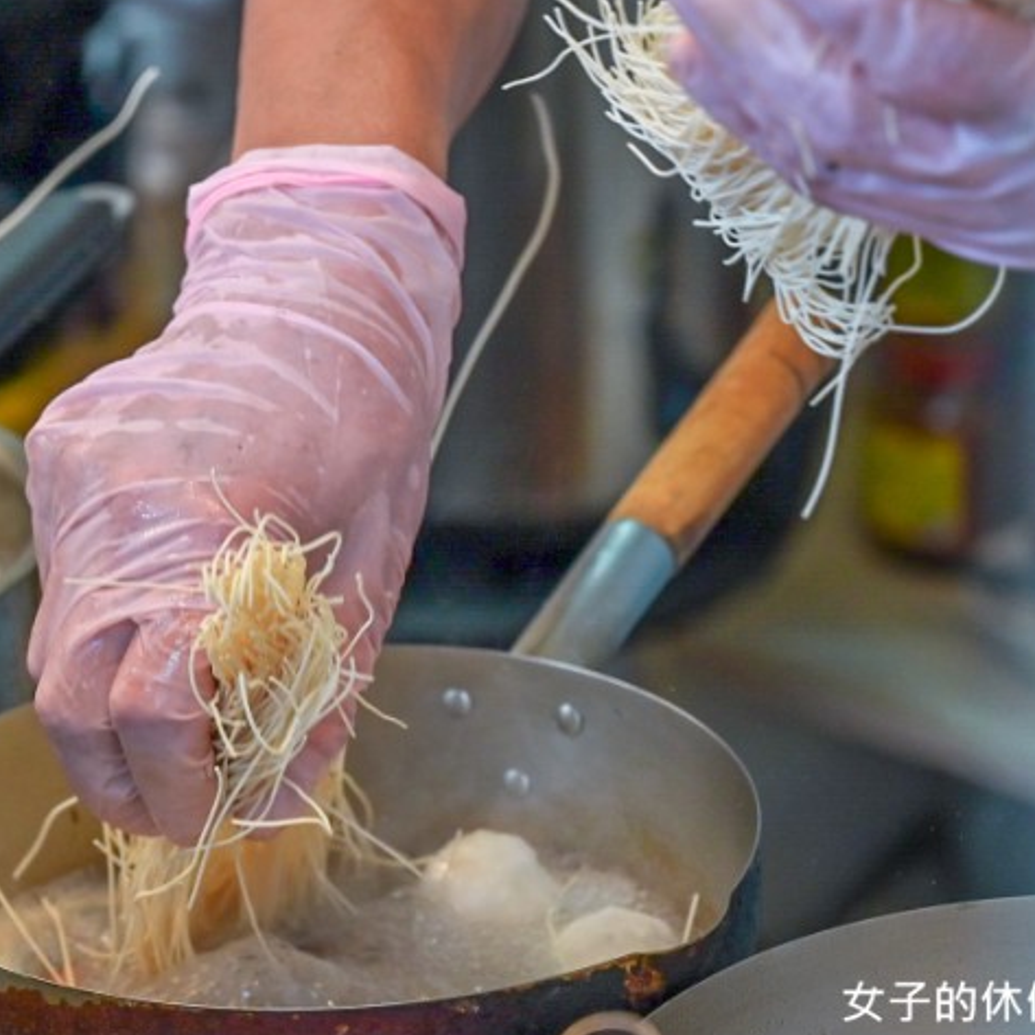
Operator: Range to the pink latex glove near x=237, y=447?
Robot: about 114.0 cm
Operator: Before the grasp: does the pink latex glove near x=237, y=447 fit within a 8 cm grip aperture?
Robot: nope
